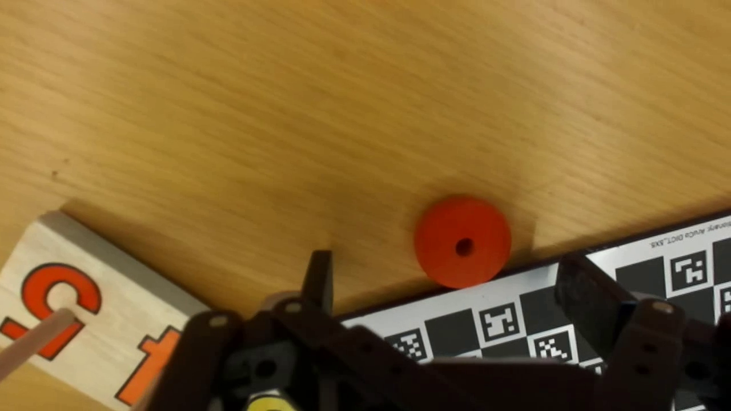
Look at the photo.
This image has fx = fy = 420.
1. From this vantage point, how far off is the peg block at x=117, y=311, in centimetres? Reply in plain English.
The peg block at x=117, y=311 lies at roughly 14.9 centimetres from the camera.
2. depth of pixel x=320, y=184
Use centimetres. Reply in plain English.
Looking through the camera, pixel x=320, y=184 is about 15.5 centimetres away.
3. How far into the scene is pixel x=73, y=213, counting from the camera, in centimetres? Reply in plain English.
Relative to the camera, pixel x=73, y=213 sits at a depth of 15.2 centimetres.
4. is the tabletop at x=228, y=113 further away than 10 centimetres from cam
Yep.
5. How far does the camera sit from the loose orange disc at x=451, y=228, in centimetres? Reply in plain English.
In this image, the depth of the loose orange disc at x=451, y=228 is roughly 15.5 centimetres.
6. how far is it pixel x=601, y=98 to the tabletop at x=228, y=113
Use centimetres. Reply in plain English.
The distance from pixel x=601, y=98 to the tabletop at x=228, y=113 is 13.4 centimetres.
